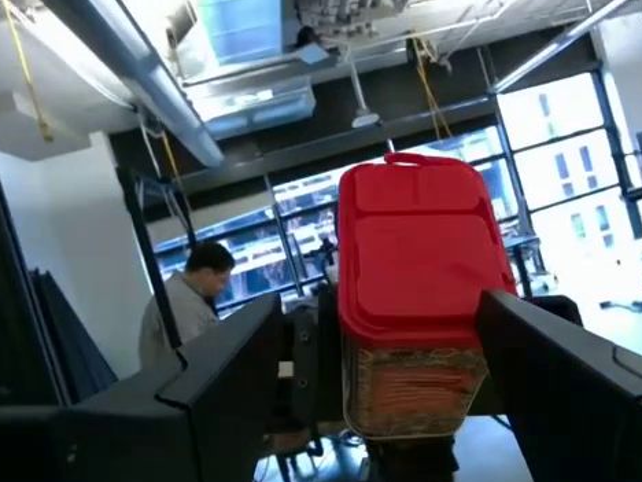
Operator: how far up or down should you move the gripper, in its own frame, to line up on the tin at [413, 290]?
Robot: Up by 11 mm.
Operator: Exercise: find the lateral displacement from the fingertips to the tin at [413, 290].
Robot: Right by 4 mm.
